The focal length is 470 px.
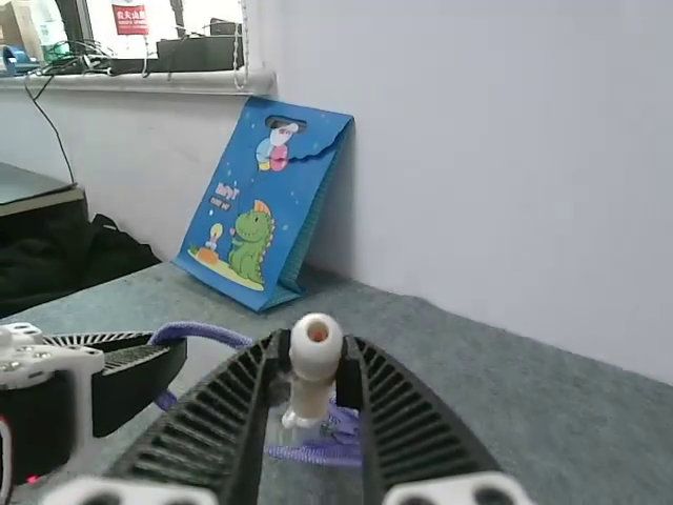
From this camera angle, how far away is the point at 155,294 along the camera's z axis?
64.0 cm

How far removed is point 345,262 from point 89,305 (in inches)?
13.33

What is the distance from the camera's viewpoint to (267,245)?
1.955 ft

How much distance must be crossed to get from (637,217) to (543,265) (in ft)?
0.319

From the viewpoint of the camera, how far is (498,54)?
45.2 centimetres

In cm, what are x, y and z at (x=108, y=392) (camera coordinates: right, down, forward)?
(-9.3, 5.5, 18.7)

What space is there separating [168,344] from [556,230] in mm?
381

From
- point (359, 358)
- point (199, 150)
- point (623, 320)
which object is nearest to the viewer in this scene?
point (359, 358)

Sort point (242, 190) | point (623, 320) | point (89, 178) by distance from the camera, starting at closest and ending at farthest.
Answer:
point (623, 320), point (242, 190), point (89, 178)

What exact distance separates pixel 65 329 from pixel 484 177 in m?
0.508

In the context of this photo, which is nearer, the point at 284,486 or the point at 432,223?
the point at 284,486

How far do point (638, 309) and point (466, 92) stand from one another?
0.265 m

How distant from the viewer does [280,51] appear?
0.635 m

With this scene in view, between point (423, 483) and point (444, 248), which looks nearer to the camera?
point (423, 483)

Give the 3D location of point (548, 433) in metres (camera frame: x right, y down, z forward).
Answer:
(0.164, 0.147, 0.387)

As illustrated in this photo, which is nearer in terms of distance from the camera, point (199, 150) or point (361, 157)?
point (361, 157)

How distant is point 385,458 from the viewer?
0.084 metres

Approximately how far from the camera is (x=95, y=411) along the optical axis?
18.1 centimetres

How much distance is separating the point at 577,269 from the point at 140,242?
3.133ft

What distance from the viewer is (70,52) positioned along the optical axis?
124.1cm

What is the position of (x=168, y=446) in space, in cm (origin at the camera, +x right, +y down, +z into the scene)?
(-3.1, 3.4, 8.4)

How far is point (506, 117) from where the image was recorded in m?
0.465

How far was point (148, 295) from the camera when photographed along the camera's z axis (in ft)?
2.091
